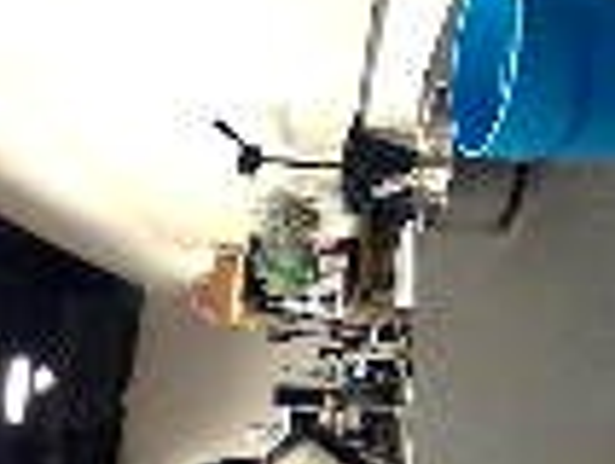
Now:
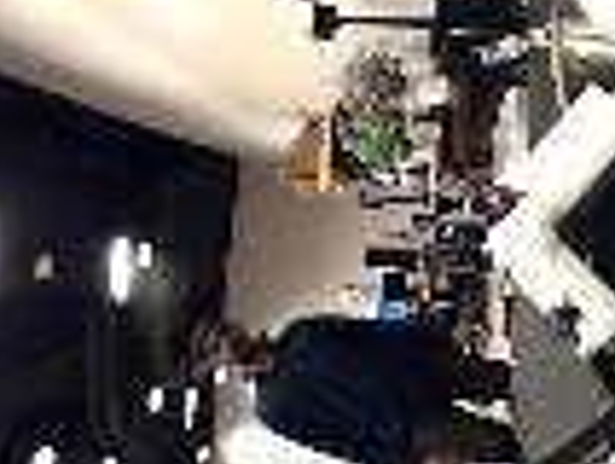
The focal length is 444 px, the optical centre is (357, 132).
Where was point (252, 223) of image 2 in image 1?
[155, 360]
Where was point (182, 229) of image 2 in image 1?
[85, 357]
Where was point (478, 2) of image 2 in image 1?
[381, 149]
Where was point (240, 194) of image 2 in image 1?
[143, 331]
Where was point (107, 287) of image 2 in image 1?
[3, 407]
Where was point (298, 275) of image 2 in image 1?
[204, 415]
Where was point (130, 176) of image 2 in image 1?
[36, 294]
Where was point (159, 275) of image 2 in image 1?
[57, 402]
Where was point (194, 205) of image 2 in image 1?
[97, 337]
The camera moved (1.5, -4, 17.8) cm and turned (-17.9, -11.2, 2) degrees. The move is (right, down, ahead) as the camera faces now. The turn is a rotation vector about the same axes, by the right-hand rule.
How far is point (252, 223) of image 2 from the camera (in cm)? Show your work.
Same point in image 1: (155, 360)
Lens distortion: too large to triangulate
Depth by eye ~ 641.5 cm
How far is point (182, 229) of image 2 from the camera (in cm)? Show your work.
Same point in image 1: (85, 357)
Lens distortion: too large to triangulate
Depth by eye ~ 549.1 cm
